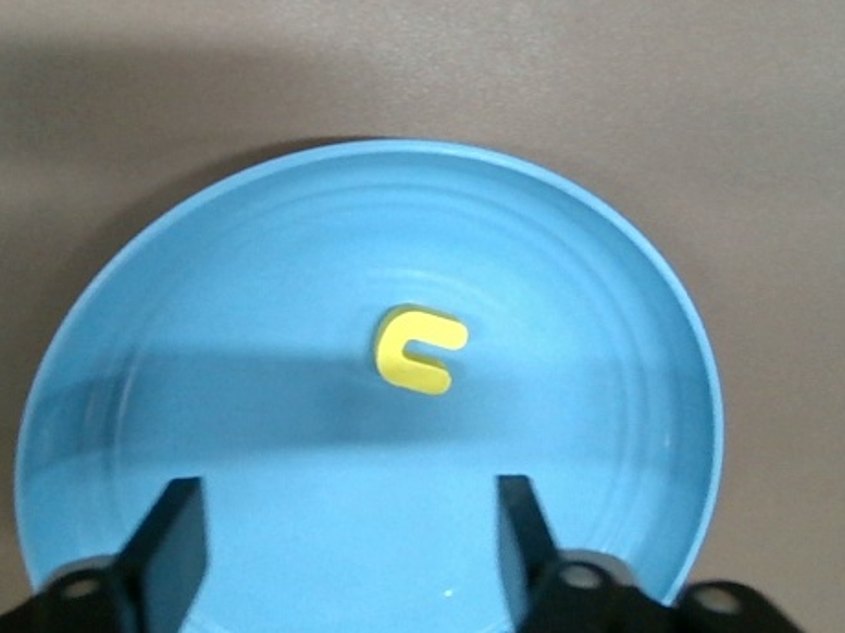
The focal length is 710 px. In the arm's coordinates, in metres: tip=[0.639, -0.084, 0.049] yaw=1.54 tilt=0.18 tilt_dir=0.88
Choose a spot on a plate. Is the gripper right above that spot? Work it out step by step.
Plate: at (173, 351)
Spot straight below the gripper: (336, 410)
Offset right in the picture ≈ -0.045 m
Offset up in the picture ≈ 0.023 m
Picture right, in the arm's axes = (cos(yaw), sin(yaw)) = (cos(1.54), sin(1.54)) = (0.031, 1.000)
Picture up, in the arm's axes = (-sin(yaw), cos(yaw)) = (-1.000, 0.031)
Move = offset right × picture right + offset up × picture up = -0.045 × (0.031, 1.000) + 0.023 × (-1.000, 0.031) = (-0.024, -0.044) m
Target = tip + move = (0.639, -0.084) + (-0.024, -0.044) = (0.615, -0.128) m
Distance to move = √((-0.024)² + (-0.044)²) = 0.050 m
Lined up (within 0.02 m)? 0.050 ≥ 0.02, so no
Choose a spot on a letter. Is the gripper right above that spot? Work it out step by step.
Letter: at (392, 347)
Spot straight below the gripper: (336, 410)
Offset right in the picture ≈ 0.015 m
Offset up in the picture ≈ 0.022 m
Picture right, in the arm's axes = (cos(yaw), sin(yaw)) = (cos(1.54), sin(1.54)) = (0.031, 1.000)
Picture up, in the arm's axes = (-sin(yaw), cos(yaw)) = (-1.000, 0.031)
Move = offset right × picture right + offset up × picture up = 0.015 × (0.031, 1.000) + 0.022 × (-1.000, 0.031) = (-0.022, 0.016) m
Target = tip + move = (0.639, -0.084) + (-0.022, 0.016) = (0.617, -0.068) m
Distance to move = √((-0.022)² + 0.016²) = 0.027 m
Lined up (within 0.02 m)? 0.027 ≥ 0.02, so no
